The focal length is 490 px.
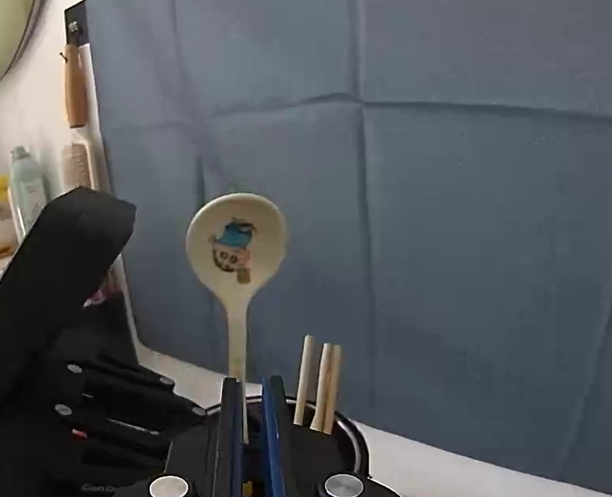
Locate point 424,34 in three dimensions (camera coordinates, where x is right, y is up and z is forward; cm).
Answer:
(9.1, 15.6, 32.4)

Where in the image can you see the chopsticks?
[325,377]

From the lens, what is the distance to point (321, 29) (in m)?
0.37

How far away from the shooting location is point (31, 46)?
0.62m

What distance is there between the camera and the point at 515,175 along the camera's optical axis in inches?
12.50

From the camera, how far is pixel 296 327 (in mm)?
478

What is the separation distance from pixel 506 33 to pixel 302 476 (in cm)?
31.5

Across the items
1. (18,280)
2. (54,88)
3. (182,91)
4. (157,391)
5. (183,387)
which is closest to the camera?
(18,280)

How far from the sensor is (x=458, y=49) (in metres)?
0.31

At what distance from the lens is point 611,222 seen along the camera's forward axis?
0.933 feet

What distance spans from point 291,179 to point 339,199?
0.05m

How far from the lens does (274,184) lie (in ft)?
1.45

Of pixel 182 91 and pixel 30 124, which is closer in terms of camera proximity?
pixel 182 91

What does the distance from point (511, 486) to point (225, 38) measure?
19.20 inches

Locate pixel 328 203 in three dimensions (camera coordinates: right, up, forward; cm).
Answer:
(1.9, 3.8, 41.4)

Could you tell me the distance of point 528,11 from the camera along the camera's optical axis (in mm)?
278

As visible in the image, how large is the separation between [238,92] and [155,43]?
5.18 inches

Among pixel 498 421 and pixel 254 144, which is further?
pixel 254 144
